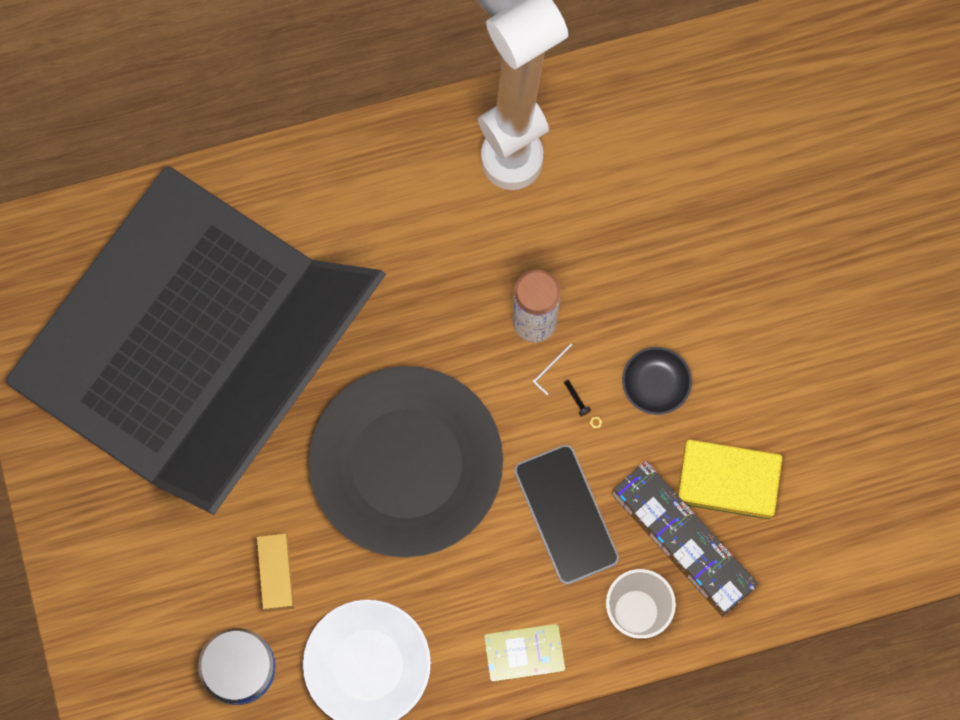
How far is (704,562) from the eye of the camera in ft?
7.77

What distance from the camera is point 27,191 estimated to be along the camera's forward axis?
3507 millimetres

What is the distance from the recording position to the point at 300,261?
97.74 inches

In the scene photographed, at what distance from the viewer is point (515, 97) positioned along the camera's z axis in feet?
7.33

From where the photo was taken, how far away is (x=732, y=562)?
2367 millimetres

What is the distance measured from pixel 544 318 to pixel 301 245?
332mm

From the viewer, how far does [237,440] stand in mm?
2304

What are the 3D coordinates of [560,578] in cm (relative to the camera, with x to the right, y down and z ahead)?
(9.3, 25.2, 239.5)

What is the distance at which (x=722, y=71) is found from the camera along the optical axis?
2551 millimetres

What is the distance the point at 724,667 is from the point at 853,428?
96.1cm

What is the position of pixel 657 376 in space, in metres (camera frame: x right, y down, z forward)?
(0.210, 0.020, 2.455)

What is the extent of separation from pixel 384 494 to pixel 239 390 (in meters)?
0.21

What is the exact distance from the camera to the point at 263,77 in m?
3.55

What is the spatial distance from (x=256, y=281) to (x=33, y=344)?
274mm
